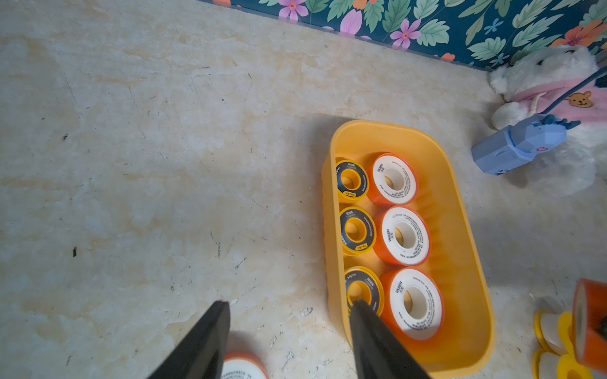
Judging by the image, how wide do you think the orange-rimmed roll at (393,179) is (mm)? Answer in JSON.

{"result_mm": 61}

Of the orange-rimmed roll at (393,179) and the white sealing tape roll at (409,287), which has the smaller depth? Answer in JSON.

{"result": "white sealing tape roll"}

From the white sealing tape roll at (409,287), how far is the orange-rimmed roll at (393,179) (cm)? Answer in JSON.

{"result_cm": 12.6}

